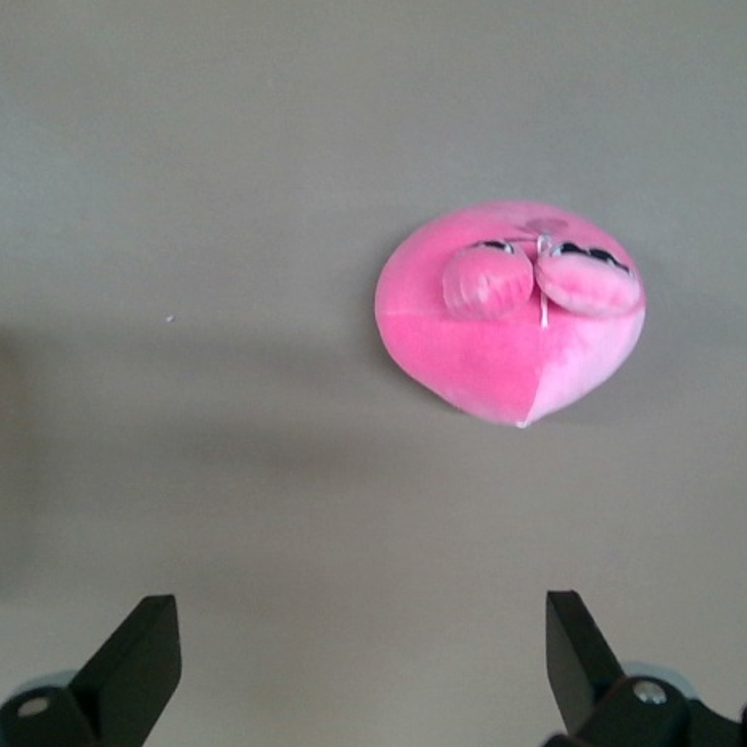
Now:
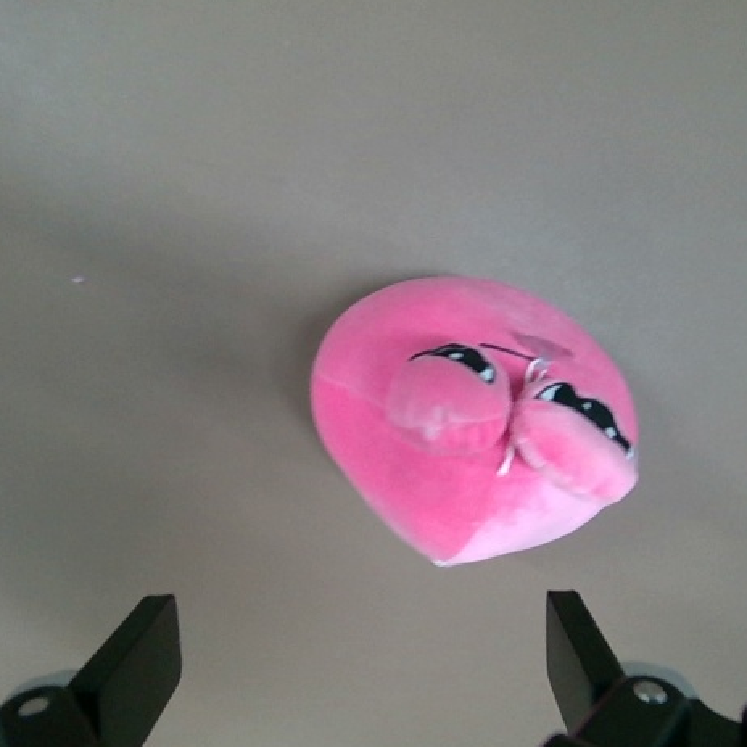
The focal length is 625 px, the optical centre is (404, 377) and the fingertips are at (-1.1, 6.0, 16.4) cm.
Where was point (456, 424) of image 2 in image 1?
[498, 284]
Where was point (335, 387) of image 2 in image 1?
[398, 316]
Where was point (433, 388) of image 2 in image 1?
[473, 266]
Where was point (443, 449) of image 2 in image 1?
[495, 309]
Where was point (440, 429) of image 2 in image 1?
[488, 291]
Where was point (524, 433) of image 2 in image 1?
[548, 282]
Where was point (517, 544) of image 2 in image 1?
[575, 381]
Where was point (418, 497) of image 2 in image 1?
[488, 371]
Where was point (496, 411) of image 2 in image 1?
[523, 268]
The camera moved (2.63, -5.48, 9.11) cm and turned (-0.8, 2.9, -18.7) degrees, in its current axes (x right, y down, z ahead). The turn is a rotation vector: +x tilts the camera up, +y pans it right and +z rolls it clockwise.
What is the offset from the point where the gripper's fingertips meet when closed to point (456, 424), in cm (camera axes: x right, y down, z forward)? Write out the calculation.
Same point in image 1: (498, 284)
Lens distortion: small
With the camera's turn undone = (498, 284) rotated by (0.8, -2.9, 18.7) degrees = (493, 306)
Shift in y = 306 − 424 = -118 px
Pixels from centre = 306 − 377 = -71 px
Depth = (focal length × move down − pixels from centre × move ahead) / shift = (625 × (-5.48) − (-71) × 9.11) / (-118) = (-3425 − (-646.81)) / (-118) = -2778.19 / (-118) = 23.5 cm
Right of the camera = (x − centre x) × depth / focal length = (456 − 404) × 23.5 / 625 = 2.0 cm
Down from the camera = (y − centre y) × depth / focal length = (424 − 377) × 23.5 / 625 = 1.8 cm
Offset = (right, down, depth) − fingertips = (2.0, 1.8, 23.5) − (-1.1, 6.0, 16.4) = (3.1, -4.2, 7.1) cm
Would closing now pinch that exact spot? no
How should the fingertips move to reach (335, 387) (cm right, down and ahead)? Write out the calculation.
Same point in image 1: (398, 316)
Lens distortion: small
With the camera's turn undone = (398, 316) rotated by (0.8, -2.9, 18.7) degrees = (388, 303)
Shift in y = 303 − 387 = -84 px
Pixels from centre = 303 − 377 = -74 px
Depth = (focal length × move down − pixels from centre × move ahead) / shift = (625 × (-5.48) − (-74) × 9.11) / (-84) = (-3425 − (-674.14)) / (-84) = -2750.86 / (-84) = 32.7 cm
Right of the camera = (x − centre x) × depth / focal length = (335 − 404) × 32.7 / 625 = -3.6 cm
Down from the camera = (y − centre y) × depth / focal length = (387 − 377) × 32.7 / 625 = 0.5 cm
Offset = (right, down, depth) − fingertips = (-3.6, 0.5, 32.7) − (-1.1, 6.0, 16.4) = (-2.5, -5.5, 16.3) cm
Would closing now pinch that exact spot? no
